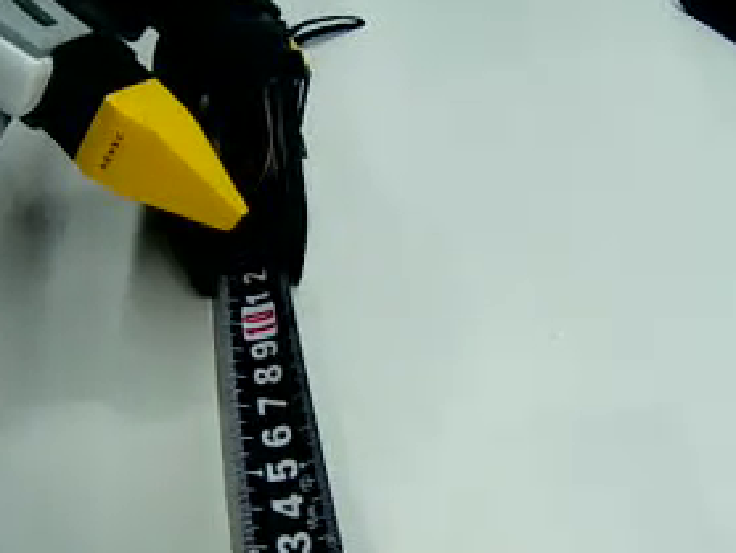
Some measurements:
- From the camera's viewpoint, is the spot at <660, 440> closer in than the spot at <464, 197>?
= Yep
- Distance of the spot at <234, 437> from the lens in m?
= 0.137
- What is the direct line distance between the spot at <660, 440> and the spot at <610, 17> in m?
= 0.383
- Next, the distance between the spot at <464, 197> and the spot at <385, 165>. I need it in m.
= 0.038
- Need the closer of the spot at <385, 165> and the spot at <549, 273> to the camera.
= spot at <549, 273>
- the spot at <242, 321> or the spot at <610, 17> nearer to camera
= spot at <242, 321>
